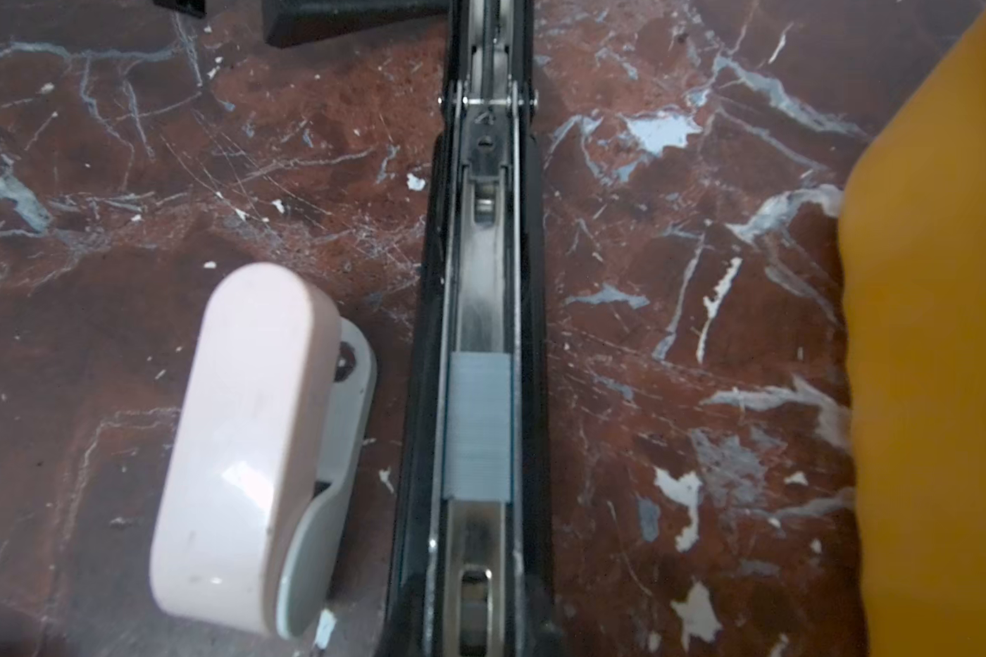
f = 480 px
If a curtain were drawn across the photo starting from the right edge, would the pink mini stapler be hidden before the centre is?
Answer: No
Which half of the picture (right or left) would you mask so that the pink mini stapler disappears?
Answer: Left
